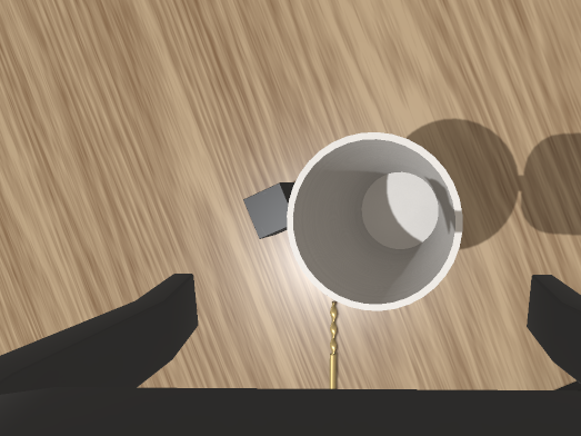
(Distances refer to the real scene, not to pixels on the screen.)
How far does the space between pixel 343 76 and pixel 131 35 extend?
0.162 metres

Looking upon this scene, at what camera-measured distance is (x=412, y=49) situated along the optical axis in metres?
0.277

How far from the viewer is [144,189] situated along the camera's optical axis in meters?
0.356

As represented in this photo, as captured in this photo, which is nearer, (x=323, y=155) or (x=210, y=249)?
(x=323, y=155)

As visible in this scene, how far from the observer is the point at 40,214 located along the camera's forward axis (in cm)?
39.3

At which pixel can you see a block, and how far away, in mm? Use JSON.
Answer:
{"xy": [270, 209], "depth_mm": 291}

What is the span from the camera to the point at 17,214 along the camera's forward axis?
1.316 ft

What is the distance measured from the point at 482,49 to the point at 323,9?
0.343ft

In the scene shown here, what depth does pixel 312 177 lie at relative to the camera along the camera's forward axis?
0.214 m

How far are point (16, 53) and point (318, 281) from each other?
0.325 metres

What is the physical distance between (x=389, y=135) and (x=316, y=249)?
6.8cm

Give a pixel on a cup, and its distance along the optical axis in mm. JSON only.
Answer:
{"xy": [374, 221], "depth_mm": 290}

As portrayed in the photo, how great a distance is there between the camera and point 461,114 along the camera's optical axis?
26.9cm

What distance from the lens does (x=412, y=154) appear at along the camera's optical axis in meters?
0.200

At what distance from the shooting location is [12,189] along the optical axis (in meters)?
0.401

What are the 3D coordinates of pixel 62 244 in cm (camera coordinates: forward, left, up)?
(38.7, 17.6, -2.1)

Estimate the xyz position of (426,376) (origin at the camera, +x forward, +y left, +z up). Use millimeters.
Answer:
(289, -89, -104)

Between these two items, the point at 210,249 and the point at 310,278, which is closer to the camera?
the point at 310,278
